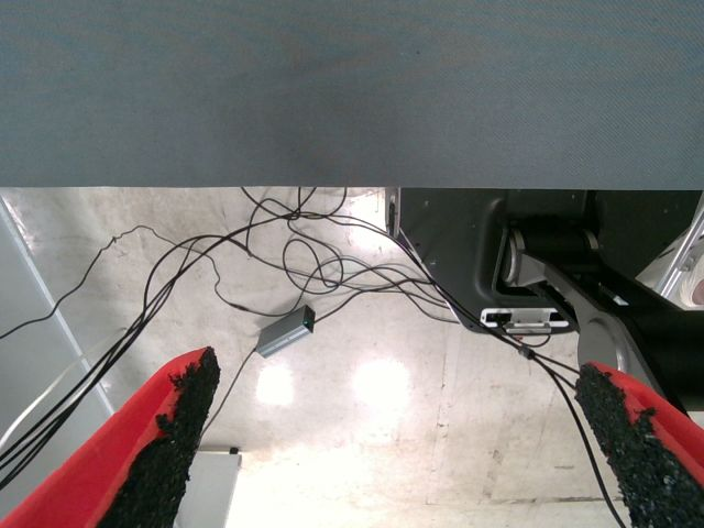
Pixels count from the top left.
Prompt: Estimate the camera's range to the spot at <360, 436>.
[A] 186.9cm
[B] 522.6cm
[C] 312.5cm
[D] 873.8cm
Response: [A] 186.9cm

